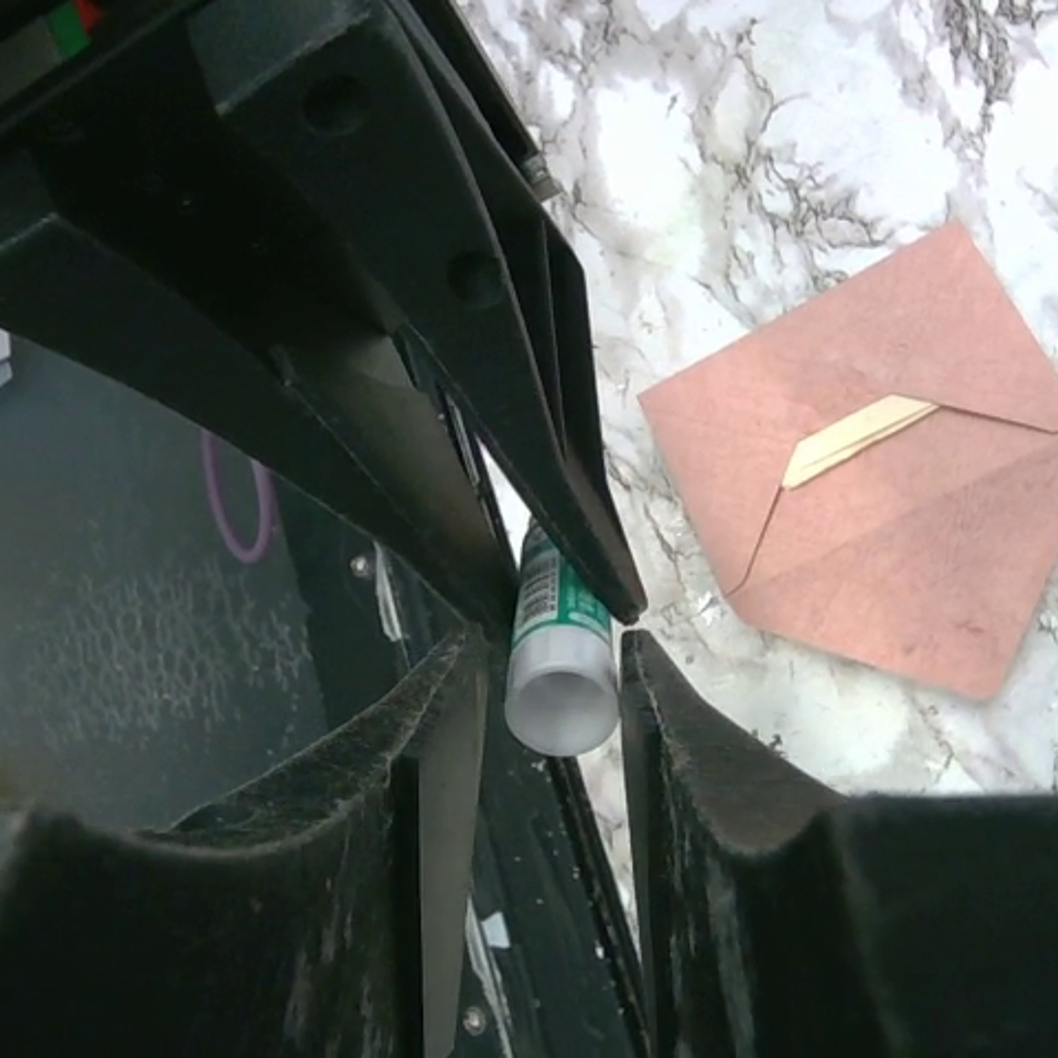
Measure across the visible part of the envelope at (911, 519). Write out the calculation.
Real size ~ 18.9 cm
Endpoints: (794, 308), (1002, 682)
Apparent size = sqrt((1002 - 794)**2 + (682 - 308)**2) = 428 px
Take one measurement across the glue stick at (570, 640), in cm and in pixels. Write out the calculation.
Real size ~ 1.8 cm
Endpoints: (512, 640), (611, 640)
Apparent size = 611 - 512 = 99 px
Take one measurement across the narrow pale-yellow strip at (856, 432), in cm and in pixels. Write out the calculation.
Real size ~ 6.3 cm
Endpoints: (785, 471), (915, 400)
Apparent size = sqrt((915 - 785)**2 + (471 - 400)**2) = 148 px
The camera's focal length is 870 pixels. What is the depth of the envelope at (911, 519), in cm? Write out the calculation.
Depth = focal length * real size / apparent size = 870 * 18.9 / 428 = 38.4 cm
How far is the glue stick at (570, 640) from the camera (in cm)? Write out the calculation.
Depth = focal length * real size / apparent size = 870 * 1.8 / 99 = 15.8 cm
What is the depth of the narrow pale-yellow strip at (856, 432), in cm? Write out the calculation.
Depth = focal length * real size / apparent size = 870 * 6.3 / 148 = 37.0 cm
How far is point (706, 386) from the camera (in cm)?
41.6
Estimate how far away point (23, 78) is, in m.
0.10
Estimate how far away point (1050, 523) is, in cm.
33.4
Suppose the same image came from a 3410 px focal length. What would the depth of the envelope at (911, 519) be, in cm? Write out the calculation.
Depth = focal length * real size / apparent size = 3410 * 18.9 / 428 = 150.6 cm
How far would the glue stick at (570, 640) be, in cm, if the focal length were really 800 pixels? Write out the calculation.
Depth = focal length * real size / apparent size = 800 * 1.8 / 99 = 14.5 cm
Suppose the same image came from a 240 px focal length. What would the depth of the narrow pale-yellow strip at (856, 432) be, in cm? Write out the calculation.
Depth = focal length * real size / apparent size = 240 * 6.3 / 148 = 10.2 cm
